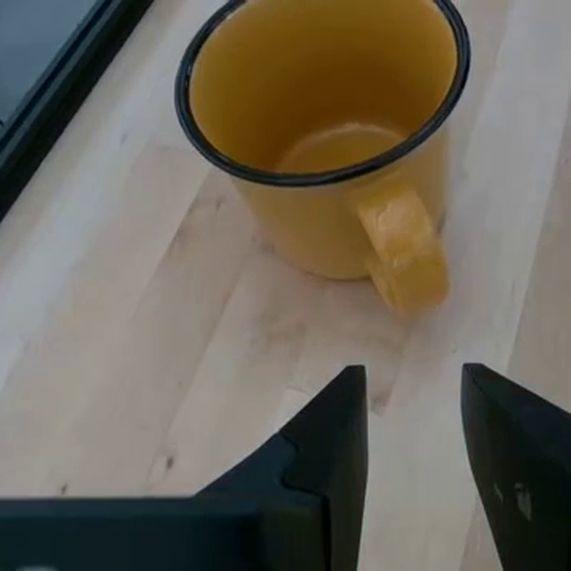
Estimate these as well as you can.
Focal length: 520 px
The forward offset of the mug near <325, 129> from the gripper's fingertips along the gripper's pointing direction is 0.20 meters.
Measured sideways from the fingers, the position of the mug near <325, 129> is 0.03 meters to the left.
